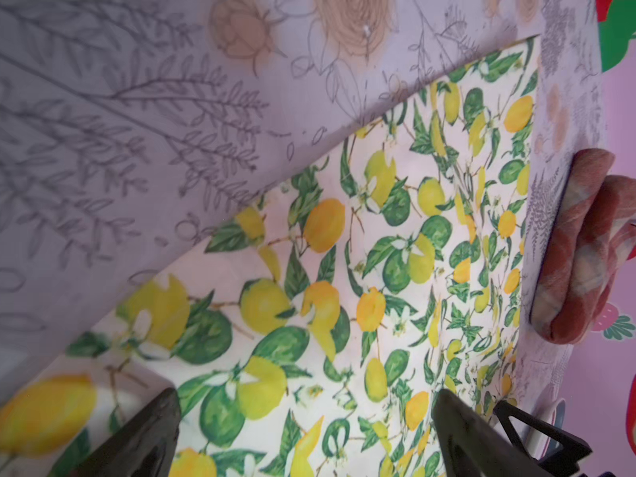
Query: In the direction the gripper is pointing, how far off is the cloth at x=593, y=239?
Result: ~8.4 in.
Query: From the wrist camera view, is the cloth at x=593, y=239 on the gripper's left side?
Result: No.
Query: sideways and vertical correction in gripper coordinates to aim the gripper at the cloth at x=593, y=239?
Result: 13.0 in to the right, 1.5 in down.
